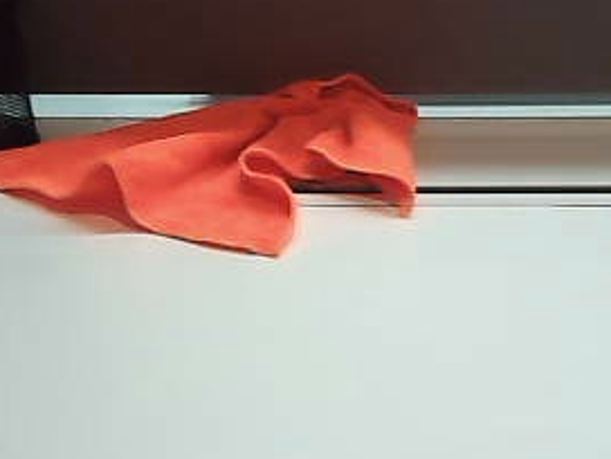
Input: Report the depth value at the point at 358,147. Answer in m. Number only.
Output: 0.614
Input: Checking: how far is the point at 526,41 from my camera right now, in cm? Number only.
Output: 68.3
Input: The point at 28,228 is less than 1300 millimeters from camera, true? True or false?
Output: True
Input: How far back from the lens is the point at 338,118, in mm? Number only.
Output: 660
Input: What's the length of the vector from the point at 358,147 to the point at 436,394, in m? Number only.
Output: 0.231
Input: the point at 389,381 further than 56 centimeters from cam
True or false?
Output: False
